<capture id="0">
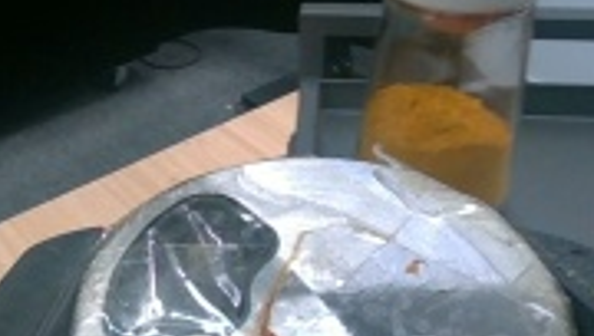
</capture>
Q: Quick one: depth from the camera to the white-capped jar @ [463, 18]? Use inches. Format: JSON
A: {"estimate_in": 9.0}
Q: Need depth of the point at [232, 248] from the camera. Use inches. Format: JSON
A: {"estimate_in": 3.3}
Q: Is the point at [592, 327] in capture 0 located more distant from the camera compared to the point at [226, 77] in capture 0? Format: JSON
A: {"estimate": false}
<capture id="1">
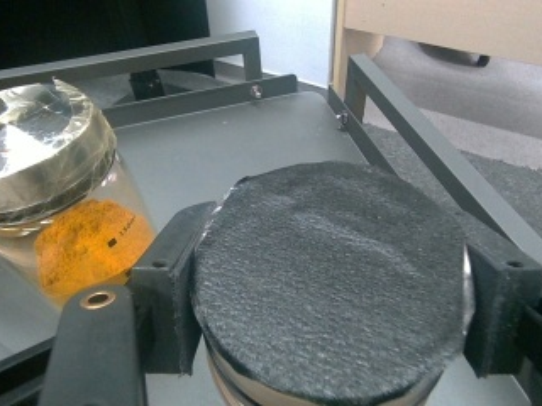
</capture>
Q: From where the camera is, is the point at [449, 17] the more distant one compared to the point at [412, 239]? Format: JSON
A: {"estimate": true}
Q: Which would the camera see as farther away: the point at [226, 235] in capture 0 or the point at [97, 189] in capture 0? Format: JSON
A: {"estimate": "point at [97, 189] in capture 0"}
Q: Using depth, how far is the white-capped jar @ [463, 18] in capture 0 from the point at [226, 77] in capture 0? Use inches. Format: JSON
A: {"estimate_in": 67.1}
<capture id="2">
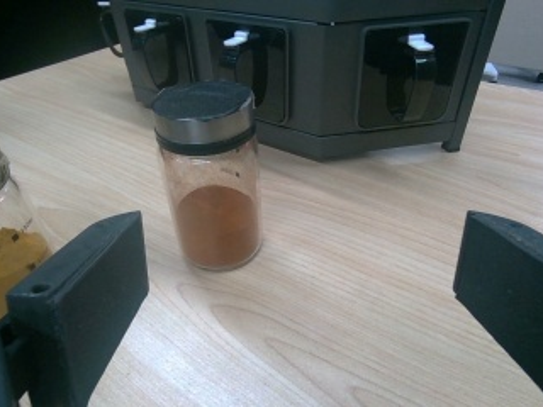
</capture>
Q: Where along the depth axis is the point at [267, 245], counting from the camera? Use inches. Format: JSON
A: {"estimate_in": 11.9}
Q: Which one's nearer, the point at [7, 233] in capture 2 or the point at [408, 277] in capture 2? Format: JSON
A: {"estimate": "point at [7, 233] in capture 2"}
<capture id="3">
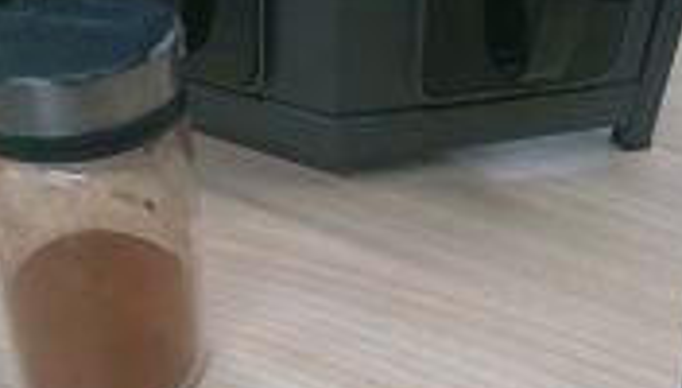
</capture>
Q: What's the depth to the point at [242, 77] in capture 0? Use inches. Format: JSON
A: {"estimate_in": 75.1}
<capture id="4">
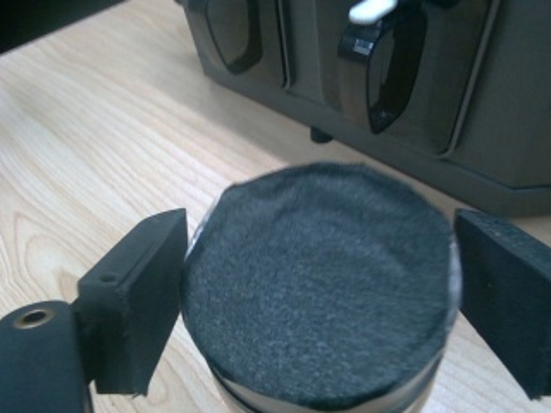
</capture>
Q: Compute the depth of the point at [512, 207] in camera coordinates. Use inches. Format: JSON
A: {"estimate_in": 9.5}
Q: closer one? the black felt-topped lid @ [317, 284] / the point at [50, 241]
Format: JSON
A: {"estimate": "black felt-topped lid @ [317, 284]"}
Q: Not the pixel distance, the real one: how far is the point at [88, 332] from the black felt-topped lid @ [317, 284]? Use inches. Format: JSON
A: {"estimate_in": 2.2}
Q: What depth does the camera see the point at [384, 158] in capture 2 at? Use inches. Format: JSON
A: {"estimate_in": 15.9}
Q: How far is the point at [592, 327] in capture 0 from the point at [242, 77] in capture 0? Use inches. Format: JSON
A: {"estimate_in": 72.9}
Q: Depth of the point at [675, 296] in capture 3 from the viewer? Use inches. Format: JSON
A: {"estimate_in": 13.5}
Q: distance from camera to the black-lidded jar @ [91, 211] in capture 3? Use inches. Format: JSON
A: {"estimate_in": 9.0}
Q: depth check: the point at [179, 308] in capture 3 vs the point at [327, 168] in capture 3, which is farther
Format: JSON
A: {"estimate": "point at [327, 168] in capture 3"}
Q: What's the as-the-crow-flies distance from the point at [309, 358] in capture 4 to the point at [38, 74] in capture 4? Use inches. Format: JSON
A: {"estimate_in": 22.2}
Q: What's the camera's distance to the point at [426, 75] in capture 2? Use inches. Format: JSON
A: {"estimate_in": 12.5}
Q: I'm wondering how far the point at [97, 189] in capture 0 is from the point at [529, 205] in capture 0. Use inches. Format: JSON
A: {"estimate_in": 12.2}
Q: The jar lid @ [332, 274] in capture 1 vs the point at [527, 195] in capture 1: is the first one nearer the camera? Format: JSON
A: {"estimate": true}
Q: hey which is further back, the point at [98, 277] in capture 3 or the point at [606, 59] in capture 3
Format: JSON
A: {"estimate": "point at [606, 59] in capture 3"}
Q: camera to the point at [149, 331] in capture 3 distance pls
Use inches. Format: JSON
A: {"estimate_in": 10.1}
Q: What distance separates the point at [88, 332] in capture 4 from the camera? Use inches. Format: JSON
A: {"estimate_in": 2.6}
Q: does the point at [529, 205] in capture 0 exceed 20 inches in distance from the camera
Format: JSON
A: {"estimate": false}
